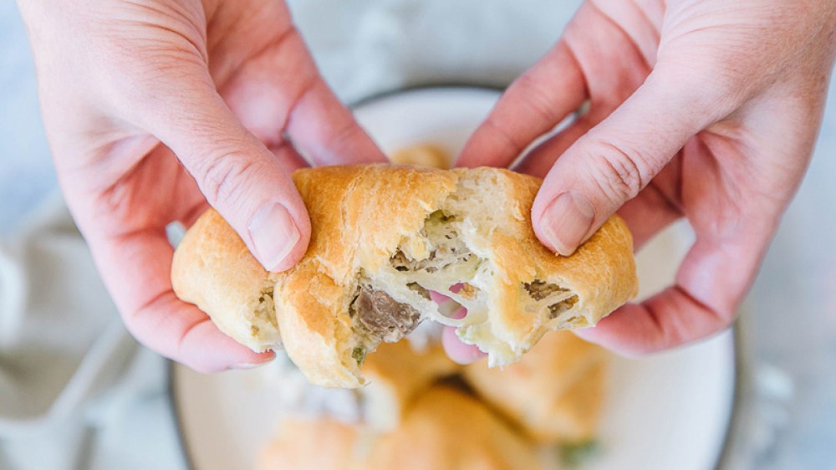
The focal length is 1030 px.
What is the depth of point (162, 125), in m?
0.272
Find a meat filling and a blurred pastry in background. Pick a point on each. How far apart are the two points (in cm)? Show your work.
Meat filling: at (384, 314), depth ≈ 27.9 cm
Blurred pastry in background: at (547, 388), depth ≈ 40.5 cm
Offset across the image ≈ 7.1 cm
Depth offset = 40.5 − 27.9 = 12.6 cm
Total distance = √(offset across the image² + depth offset²) = √(7.1² + 12.6²) = 14.5 cm
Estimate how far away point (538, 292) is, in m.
0.274
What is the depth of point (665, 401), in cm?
40.5
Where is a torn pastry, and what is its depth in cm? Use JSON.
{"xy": [403, 265], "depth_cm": 27.6}
